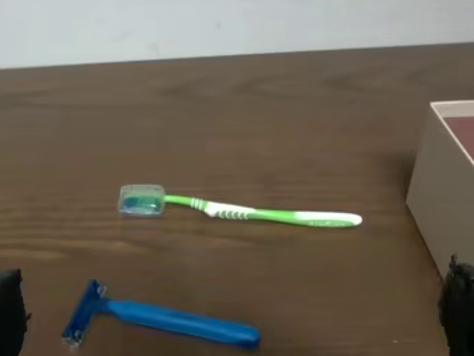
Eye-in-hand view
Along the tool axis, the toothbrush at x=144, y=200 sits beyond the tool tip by 22 centimeters.
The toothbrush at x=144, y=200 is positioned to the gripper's left.
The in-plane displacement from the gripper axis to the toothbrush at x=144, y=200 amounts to 6 centimeters left and 13 centimeters down.
